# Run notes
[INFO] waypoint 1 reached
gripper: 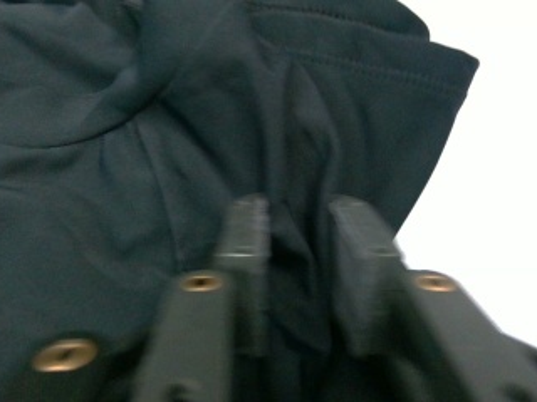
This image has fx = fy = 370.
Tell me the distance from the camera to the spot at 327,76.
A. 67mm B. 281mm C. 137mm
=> C. 137mm
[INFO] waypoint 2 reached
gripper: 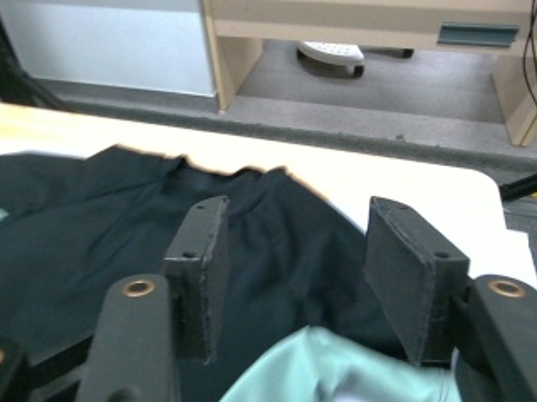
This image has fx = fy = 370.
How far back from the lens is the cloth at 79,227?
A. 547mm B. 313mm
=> B. 313mm
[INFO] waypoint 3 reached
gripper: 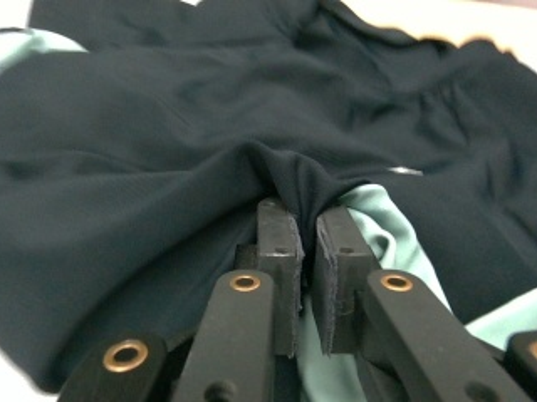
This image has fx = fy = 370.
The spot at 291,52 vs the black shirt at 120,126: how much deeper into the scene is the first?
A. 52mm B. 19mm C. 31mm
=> A. 52mm
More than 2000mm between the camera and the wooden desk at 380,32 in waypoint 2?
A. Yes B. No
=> B. No
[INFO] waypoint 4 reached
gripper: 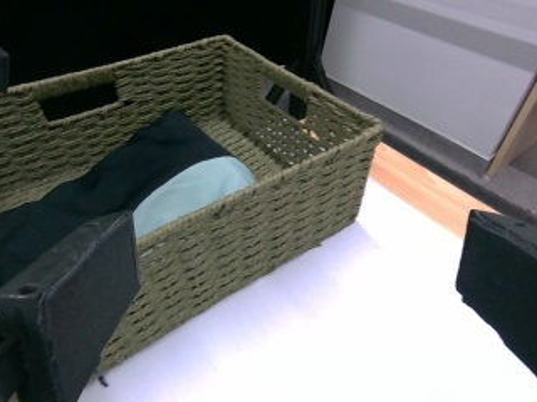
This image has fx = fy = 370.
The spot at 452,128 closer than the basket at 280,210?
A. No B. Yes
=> A. No
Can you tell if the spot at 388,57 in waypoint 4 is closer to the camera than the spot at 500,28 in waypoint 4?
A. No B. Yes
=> A. No
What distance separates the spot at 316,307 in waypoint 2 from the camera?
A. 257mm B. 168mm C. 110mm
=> A. 257mm
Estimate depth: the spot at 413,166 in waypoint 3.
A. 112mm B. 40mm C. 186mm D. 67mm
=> C. 186mm
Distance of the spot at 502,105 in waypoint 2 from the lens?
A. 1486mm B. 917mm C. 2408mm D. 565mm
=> A. 1486mm
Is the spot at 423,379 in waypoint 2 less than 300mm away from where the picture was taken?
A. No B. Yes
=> B. Yes
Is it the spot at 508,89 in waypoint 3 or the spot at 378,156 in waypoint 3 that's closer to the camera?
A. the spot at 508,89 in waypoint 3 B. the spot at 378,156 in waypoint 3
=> B. the spot at 378,156 in waypoint 3
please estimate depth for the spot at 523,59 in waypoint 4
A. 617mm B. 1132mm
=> B. 1132mm
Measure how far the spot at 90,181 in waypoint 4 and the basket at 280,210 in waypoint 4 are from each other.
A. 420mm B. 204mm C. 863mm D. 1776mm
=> B. 204mm
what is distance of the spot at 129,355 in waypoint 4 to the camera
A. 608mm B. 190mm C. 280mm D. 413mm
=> C. 280mm
